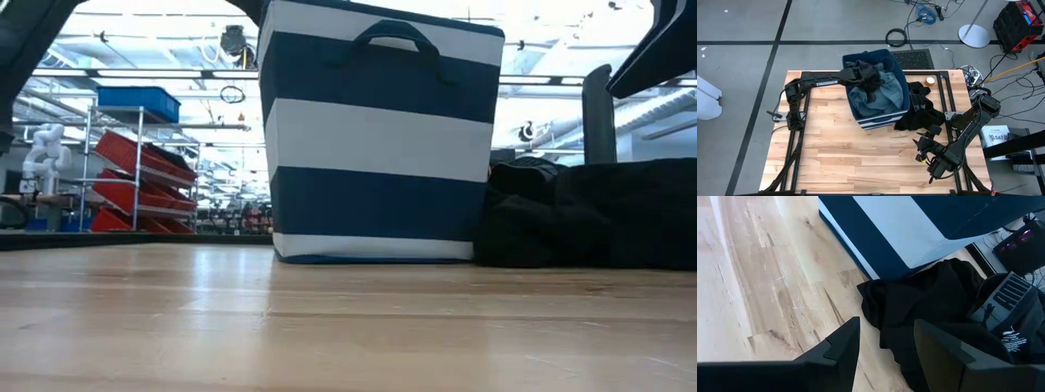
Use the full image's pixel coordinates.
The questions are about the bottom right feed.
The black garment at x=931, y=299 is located 6 in from the end effector's fingertips.
